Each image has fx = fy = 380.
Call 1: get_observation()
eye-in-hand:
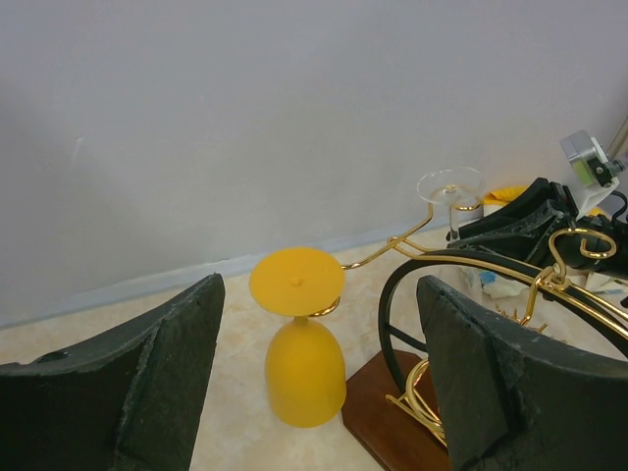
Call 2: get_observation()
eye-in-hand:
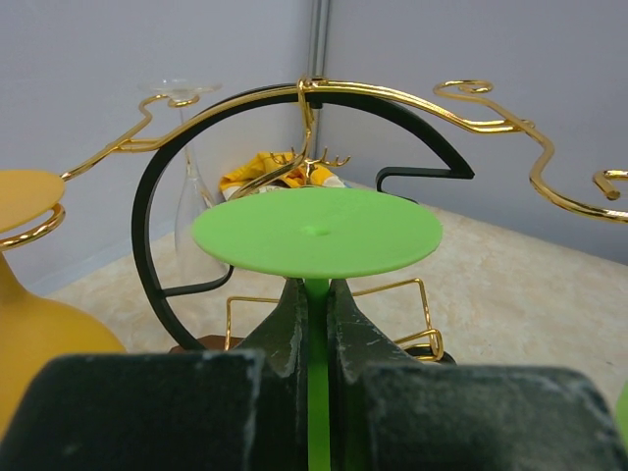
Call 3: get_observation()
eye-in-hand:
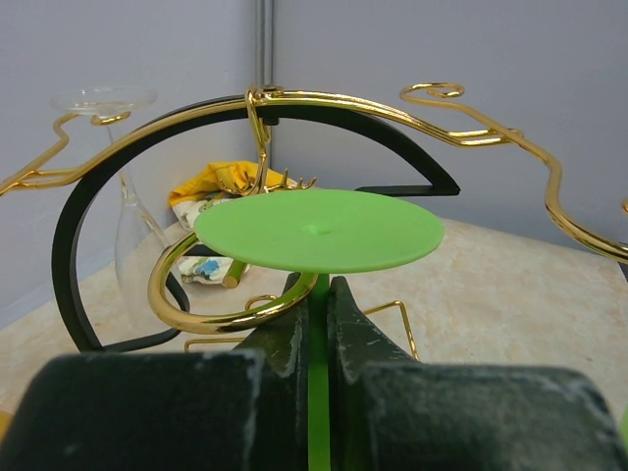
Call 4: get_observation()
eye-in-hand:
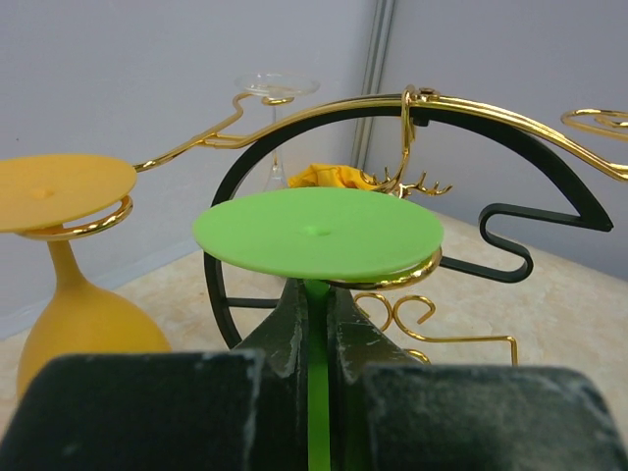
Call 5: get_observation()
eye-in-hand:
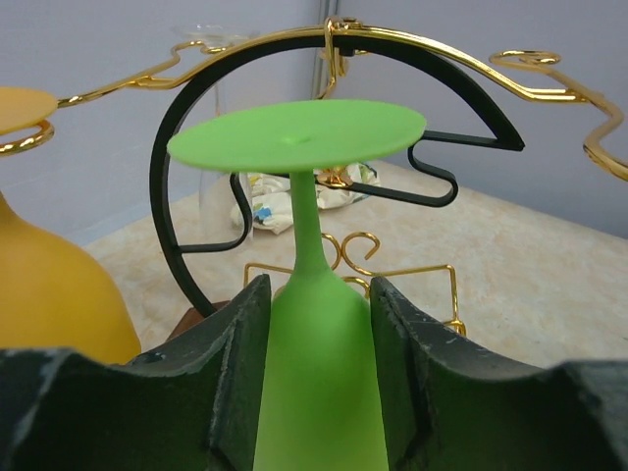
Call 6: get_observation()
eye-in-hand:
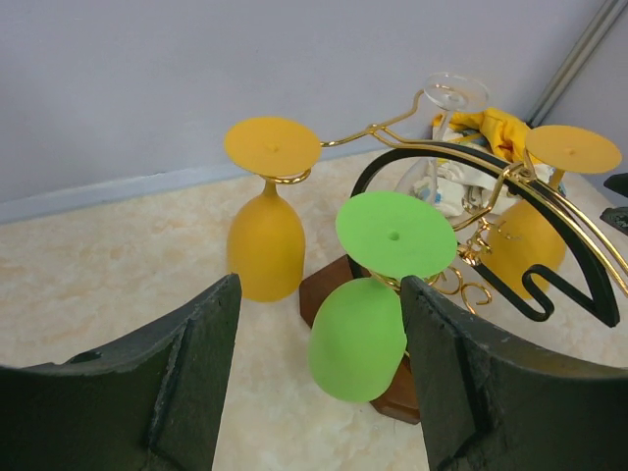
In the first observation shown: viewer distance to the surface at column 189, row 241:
23.9 in
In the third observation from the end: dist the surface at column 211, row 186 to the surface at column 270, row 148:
15.2 in
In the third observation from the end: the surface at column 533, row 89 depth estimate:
26.3 in
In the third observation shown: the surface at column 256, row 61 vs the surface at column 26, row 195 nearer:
the surface at column 26, row 195
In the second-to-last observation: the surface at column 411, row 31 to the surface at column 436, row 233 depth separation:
5.3 in
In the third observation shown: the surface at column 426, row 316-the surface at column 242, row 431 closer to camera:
the surface at column 242, row 431
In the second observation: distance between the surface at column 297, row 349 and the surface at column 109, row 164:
21.0 in
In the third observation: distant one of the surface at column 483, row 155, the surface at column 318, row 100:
the surface at column 483, row 155
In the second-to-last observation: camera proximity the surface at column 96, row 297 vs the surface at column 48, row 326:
the surface at column 48, row 326
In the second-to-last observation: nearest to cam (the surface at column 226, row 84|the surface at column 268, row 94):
the surface at column 226, row 84
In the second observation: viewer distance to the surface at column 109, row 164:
20.4 in
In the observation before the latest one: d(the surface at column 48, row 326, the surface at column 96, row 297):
1.3 in
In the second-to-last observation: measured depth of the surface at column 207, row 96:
24.0 in
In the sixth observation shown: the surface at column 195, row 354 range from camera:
3.9 in
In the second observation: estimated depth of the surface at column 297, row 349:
3.2 in
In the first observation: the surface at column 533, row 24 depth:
21.5 in
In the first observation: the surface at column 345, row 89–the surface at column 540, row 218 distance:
11.7 in
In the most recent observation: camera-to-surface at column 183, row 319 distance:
3.9 in
